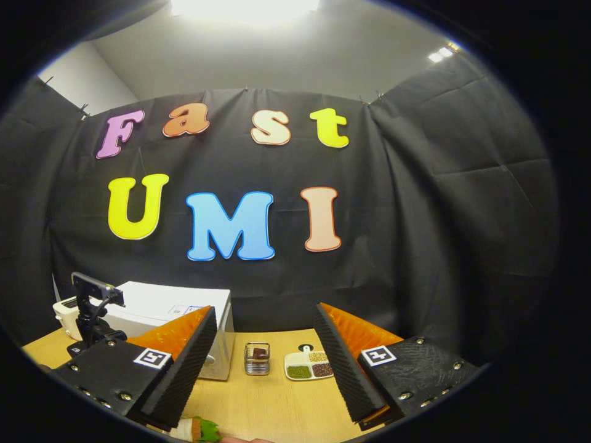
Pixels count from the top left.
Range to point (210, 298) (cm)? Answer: 50.1 centimeters
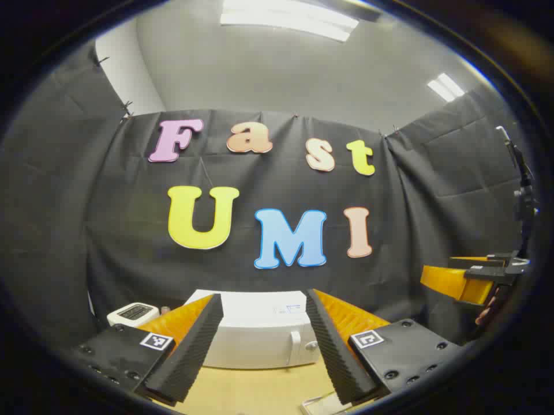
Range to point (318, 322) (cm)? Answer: 10.0 centimeters
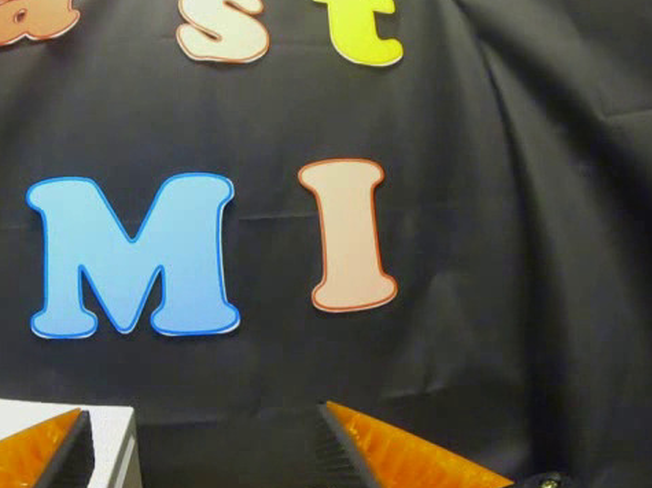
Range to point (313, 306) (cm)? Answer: 71.2 centimeters
